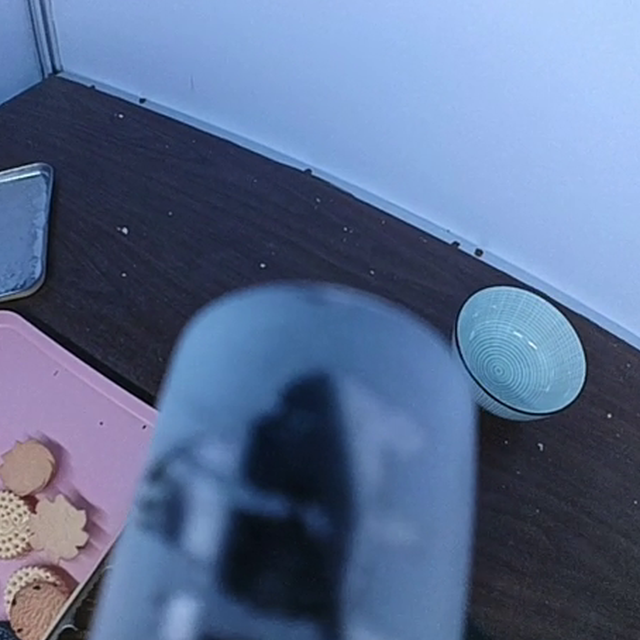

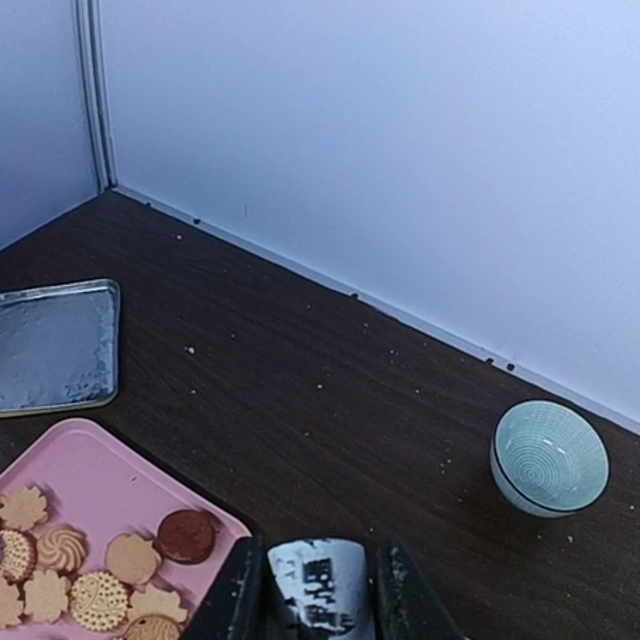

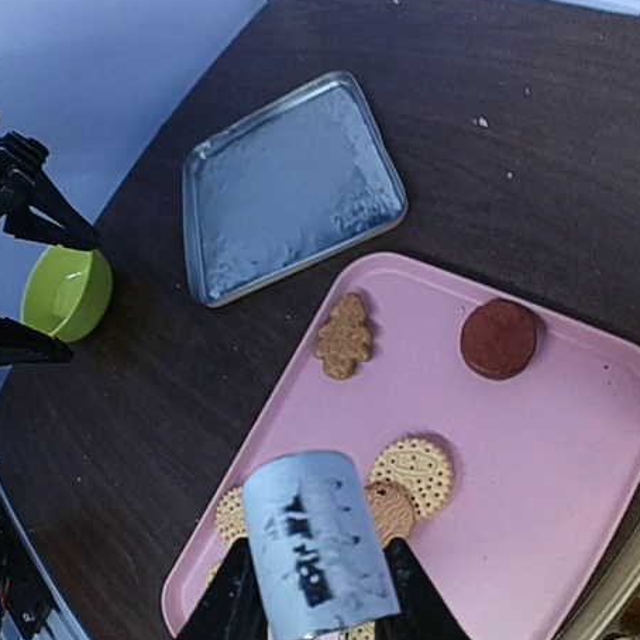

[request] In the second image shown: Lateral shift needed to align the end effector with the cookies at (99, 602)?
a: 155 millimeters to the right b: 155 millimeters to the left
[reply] b
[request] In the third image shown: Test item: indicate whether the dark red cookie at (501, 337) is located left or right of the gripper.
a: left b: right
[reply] b
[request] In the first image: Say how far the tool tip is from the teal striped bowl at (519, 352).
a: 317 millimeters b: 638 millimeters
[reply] a
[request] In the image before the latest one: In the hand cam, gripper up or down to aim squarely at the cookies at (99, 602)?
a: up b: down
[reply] b
